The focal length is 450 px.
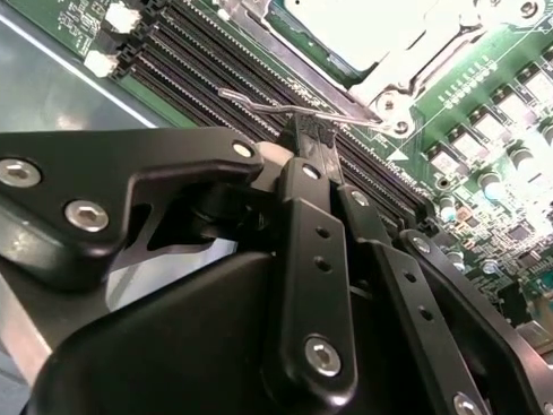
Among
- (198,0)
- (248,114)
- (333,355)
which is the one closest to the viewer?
(333,355)

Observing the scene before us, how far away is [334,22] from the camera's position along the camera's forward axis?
0.16 metres

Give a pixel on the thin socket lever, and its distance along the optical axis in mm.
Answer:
(265, 107), 186 mm

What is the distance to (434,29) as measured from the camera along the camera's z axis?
0.510 feet

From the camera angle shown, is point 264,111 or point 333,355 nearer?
point 333,355

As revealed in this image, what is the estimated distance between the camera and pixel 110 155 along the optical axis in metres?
0.09

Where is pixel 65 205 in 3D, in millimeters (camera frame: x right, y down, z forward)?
(-35, 0, 73)

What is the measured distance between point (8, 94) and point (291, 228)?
0.14 metres

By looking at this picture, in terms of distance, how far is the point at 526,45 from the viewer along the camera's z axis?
159 mm

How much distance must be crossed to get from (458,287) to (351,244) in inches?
1.24

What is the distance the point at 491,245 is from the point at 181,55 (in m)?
0.16

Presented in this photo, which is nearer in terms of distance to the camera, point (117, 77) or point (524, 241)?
point (117, 77)

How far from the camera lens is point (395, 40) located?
0.16 m

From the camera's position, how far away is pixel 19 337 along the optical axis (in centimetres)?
6.8

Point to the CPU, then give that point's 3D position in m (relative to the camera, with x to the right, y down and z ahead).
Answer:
(363, 3), at (0.029, -0.068, 0.153)

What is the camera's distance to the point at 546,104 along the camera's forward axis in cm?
16.8

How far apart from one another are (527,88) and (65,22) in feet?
0.58

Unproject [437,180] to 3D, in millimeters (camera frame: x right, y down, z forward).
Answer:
(69, -12, 195)

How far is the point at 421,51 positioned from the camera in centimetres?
16.0
